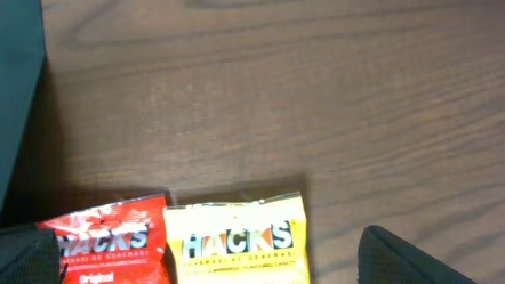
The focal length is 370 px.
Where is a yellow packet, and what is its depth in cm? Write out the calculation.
Position in the image: (235, 241)
Endpoints: (177, 271), (306, 260)
Apparent span = sqrt((306 - 177)^2 + (271 - 260)^2) = 129 px
Physical span ≈ 10.1 cm
Depth = focal length * physical span / apparent span = 370 * 10.1 / 129 = 29.0 cm
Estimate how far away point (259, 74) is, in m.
0.319
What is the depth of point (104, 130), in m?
0.353
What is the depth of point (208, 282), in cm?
28.8
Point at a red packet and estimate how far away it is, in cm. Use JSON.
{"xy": [111, 235], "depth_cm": 32.3}
